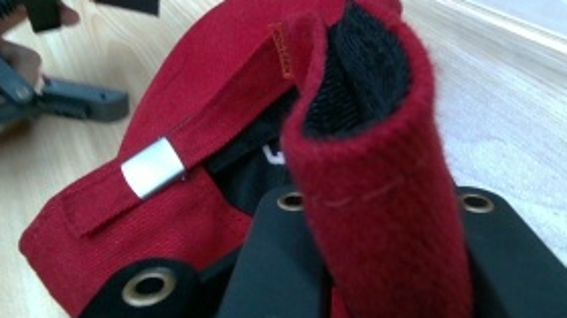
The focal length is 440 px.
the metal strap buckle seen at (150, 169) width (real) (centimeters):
3
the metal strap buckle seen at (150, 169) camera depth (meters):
0.21
